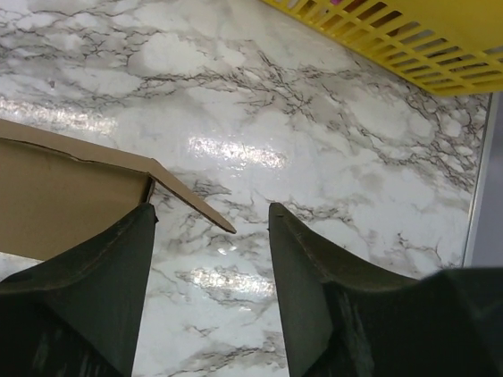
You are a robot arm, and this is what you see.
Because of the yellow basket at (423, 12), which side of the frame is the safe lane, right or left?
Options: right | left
left
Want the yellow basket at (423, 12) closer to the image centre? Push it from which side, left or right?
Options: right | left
right
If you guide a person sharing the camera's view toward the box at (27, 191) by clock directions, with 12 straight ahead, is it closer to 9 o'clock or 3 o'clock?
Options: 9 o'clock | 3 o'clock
9 o'clock
